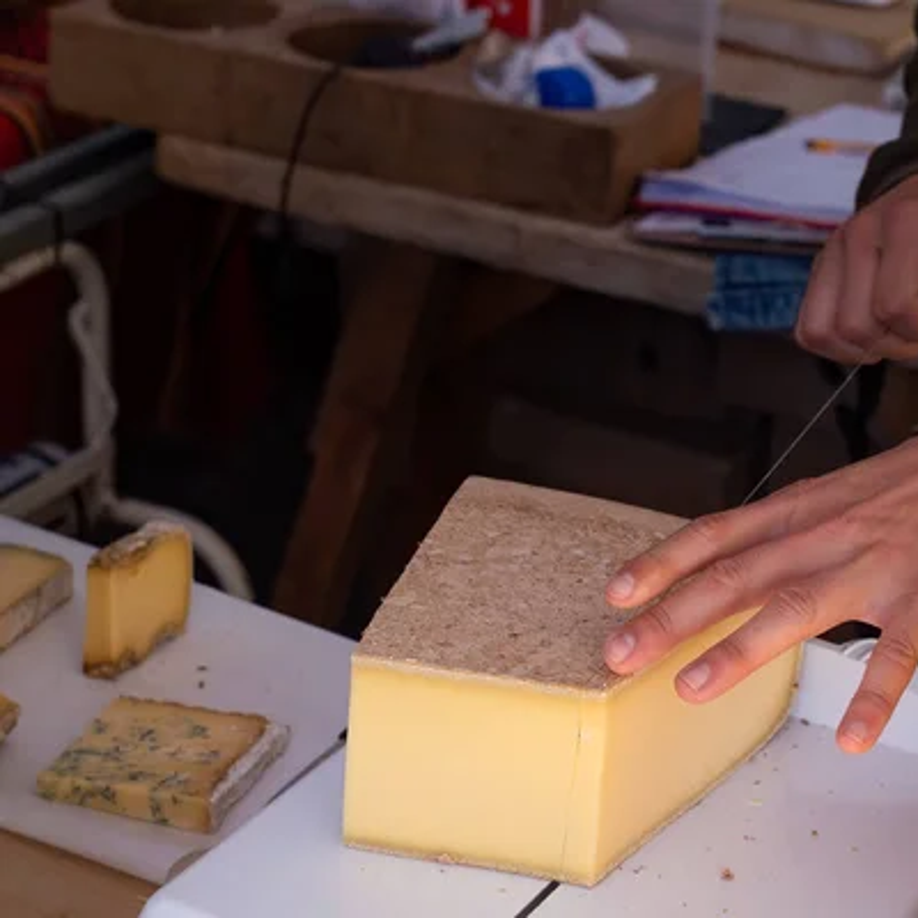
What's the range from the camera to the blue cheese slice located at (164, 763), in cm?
149.1 cm
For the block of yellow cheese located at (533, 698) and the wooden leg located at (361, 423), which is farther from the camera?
the wooden leg
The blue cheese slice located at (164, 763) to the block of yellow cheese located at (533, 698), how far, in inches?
12.6 in
